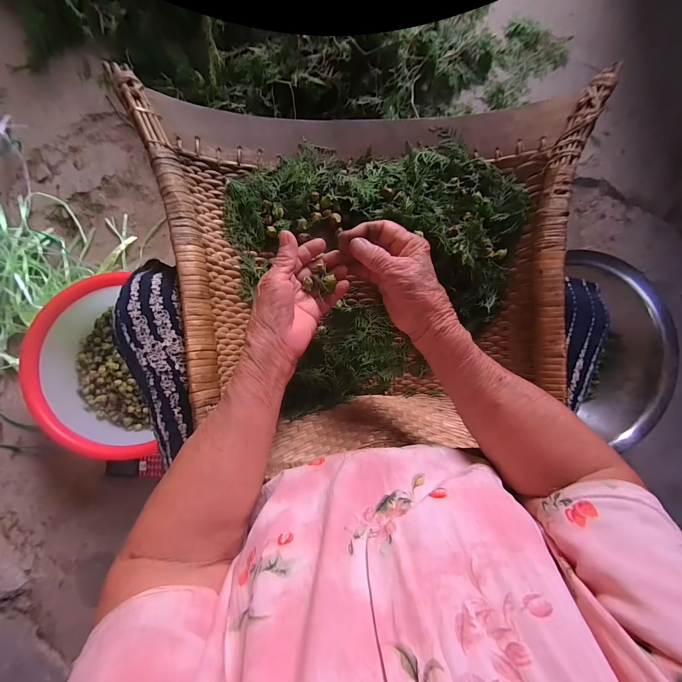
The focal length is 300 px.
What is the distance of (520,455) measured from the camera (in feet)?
0.87

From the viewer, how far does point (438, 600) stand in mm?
178

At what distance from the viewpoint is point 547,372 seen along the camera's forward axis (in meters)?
0.32

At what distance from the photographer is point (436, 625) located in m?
0.17

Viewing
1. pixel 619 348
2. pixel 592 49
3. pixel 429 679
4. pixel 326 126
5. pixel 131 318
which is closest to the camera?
pixel 429 679

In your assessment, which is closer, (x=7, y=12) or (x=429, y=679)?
(x=429, y=679)

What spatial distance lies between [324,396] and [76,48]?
39.48 inches

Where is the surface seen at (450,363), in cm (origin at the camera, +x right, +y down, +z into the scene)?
(10.4, 2.1, 28.5)

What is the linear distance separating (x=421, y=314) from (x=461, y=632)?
219 mm

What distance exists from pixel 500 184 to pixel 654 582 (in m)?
0.39

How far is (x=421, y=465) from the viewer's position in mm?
278

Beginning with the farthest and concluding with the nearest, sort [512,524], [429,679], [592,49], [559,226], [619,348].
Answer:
[592,49]
[619,348]
[559,226]
[512,524]
[429,679]

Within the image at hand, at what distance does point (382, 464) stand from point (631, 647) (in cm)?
17.1

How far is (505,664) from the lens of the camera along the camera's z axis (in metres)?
0.15

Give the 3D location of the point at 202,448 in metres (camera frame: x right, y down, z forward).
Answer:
(-0.116, 0.089, 0.250)

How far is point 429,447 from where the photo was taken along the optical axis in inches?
11.87

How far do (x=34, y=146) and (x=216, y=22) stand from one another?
0.49 metres

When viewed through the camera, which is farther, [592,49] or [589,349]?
[592,49]

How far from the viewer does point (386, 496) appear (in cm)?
25.0

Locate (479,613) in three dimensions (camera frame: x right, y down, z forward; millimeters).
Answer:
(80, 156, 172)

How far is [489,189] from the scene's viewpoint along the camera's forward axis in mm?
377

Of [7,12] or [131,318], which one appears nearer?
[131,318]

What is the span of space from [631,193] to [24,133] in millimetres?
1513
